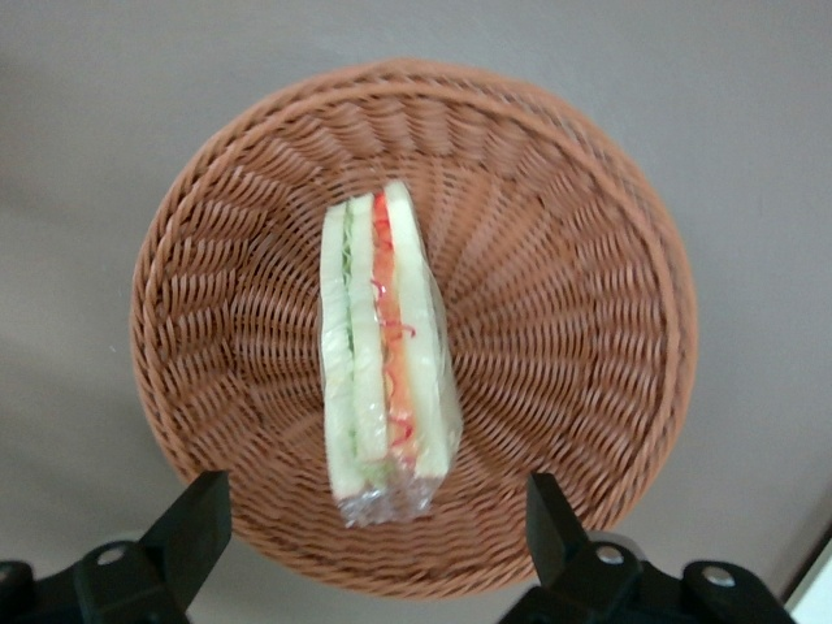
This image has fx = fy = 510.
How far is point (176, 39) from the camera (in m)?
0.27
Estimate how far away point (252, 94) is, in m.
0.28
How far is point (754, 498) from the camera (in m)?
0.34
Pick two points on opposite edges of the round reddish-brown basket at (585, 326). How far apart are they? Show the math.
Physical size ≈ 28.8 cm
Opposite edges: (214, 136), (617, 522)
Size in pixels = √((617 - 214)² + (522 - 136)²) = 558 px
